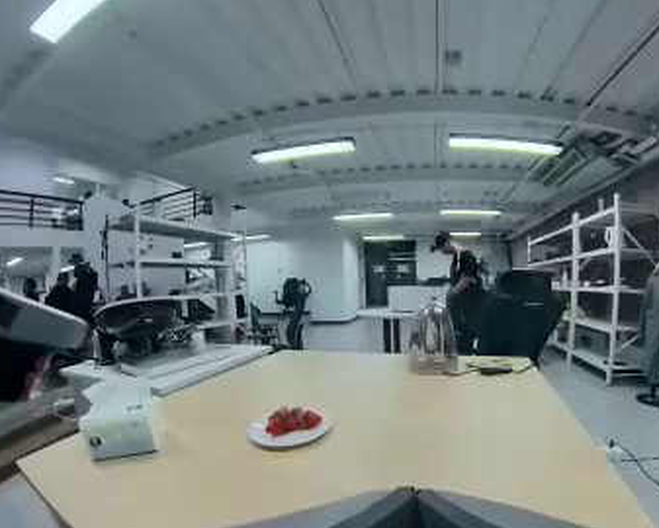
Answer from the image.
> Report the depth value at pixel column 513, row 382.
61 cm
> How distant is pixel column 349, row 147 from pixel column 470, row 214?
279 cm
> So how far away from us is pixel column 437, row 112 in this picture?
260 cm
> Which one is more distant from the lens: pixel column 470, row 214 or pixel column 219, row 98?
pixel column 470, row 214
